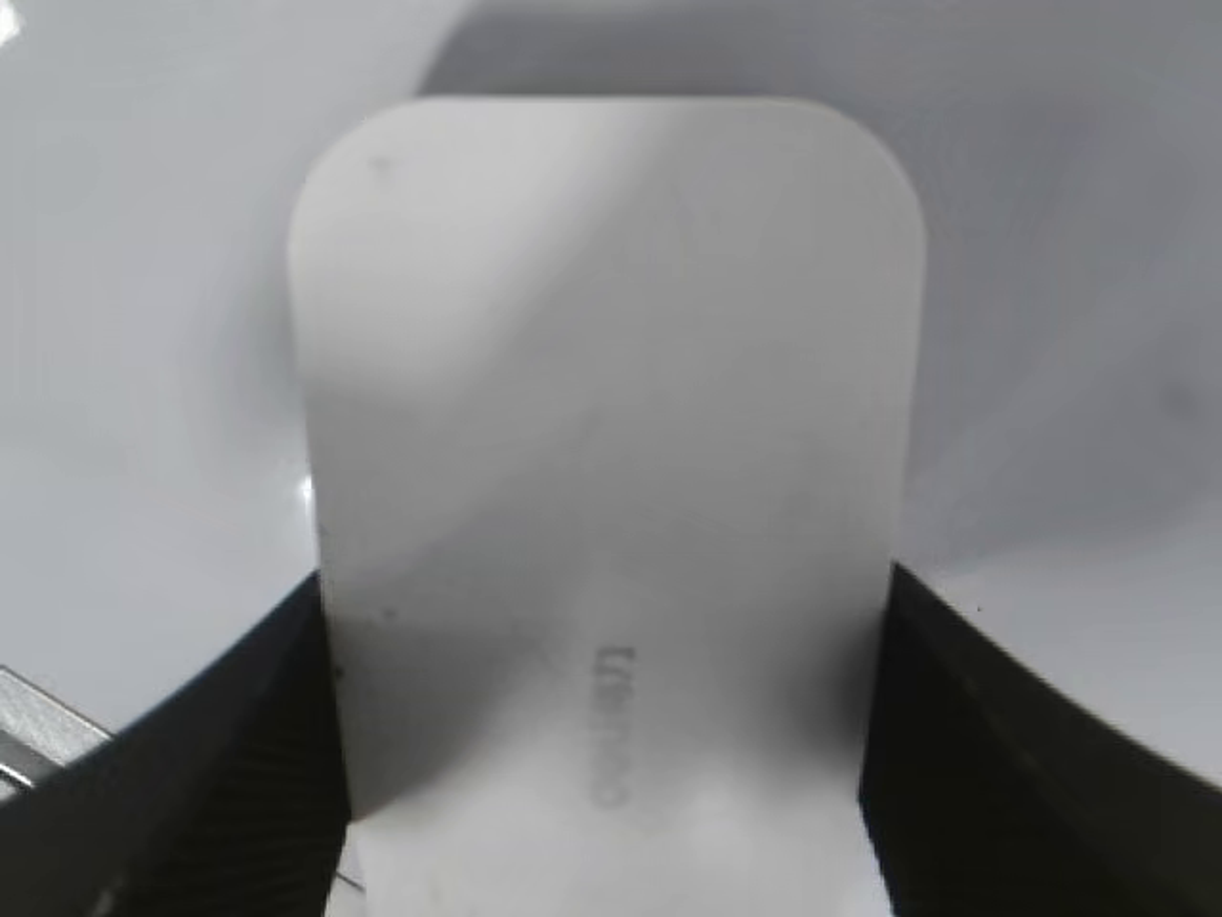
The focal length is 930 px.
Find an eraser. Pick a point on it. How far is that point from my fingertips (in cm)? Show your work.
Where the fingertips would meet: at (606, 620), depth ≈ 12.1 cm
Eraser: at (611, 480), depth ≈ 9.6 cm
Ahead = object depth - fingertip depth = 9.6 - 12.1 = -2.5 cm
Right of the fingertips ≈ 0.1 cm
Down from the fingertips ≈ -2.0 cm
Total distance = √(ahead² + right² + down²) = √((-2.5)² + 0.1² + (-2.0)²) = 3.2 cm
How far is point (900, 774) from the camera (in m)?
0.099
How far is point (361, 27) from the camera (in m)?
0.117
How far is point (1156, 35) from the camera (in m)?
0.113
